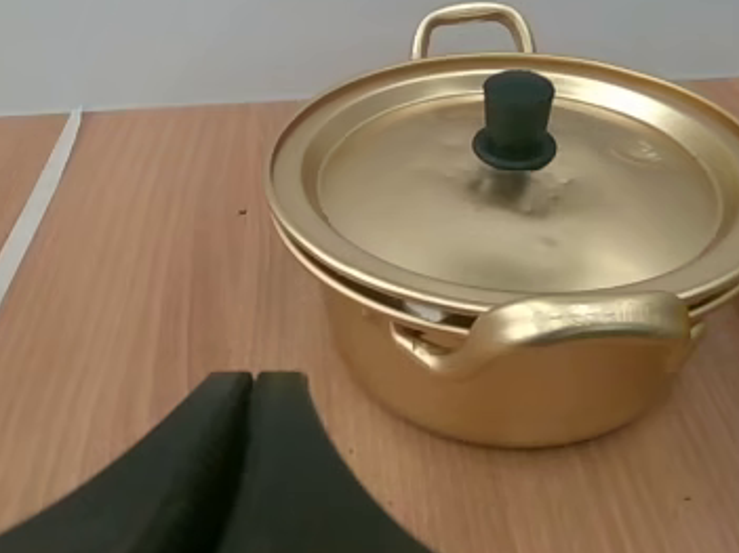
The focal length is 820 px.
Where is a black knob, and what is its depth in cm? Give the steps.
Position in the image: (518, 141)
Endpoints: (514, 70), (514, 169)
Span in the image = 169 - 70 = 99 px
Actual span ≈ 3.2 cm
Depth = focal length * actual span / span in the image = 820 * 3.2 / 99 = 26.5 cm
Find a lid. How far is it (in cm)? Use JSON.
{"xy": [476, 181], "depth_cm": 26.6}
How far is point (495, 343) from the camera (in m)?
0.195
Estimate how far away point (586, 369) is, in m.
0.224
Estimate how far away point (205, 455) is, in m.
0.092
